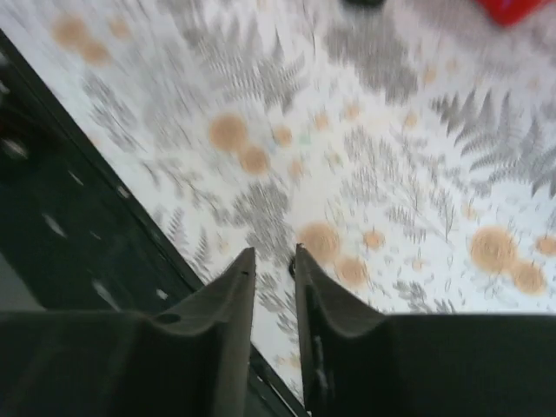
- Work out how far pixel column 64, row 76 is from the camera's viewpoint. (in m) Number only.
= 0.368
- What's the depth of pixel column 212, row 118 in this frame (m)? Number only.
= 0.358
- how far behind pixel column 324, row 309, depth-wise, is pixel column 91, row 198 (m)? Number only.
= 0.265
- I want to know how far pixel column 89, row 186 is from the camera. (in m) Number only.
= 0.348
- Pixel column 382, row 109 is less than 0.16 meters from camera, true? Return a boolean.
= False
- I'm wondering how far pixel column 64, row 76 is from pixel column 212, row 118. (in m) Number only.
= 0.171
